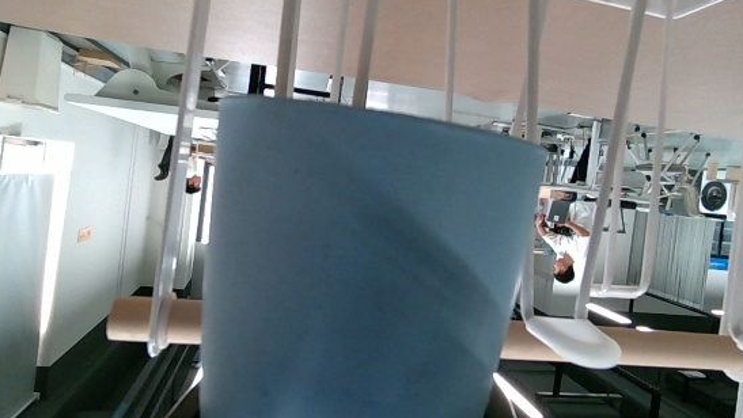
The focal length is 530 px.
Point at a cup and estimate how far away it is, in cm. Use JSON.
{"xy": [353, 319], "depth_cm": 9.7}
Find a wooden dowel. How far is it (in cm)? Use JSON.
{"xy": [630, 349], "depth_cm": 19.5}
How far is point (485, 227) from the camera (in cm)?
10.0
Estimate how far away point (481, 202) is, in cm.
9.8
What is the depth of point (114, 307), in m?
0.160
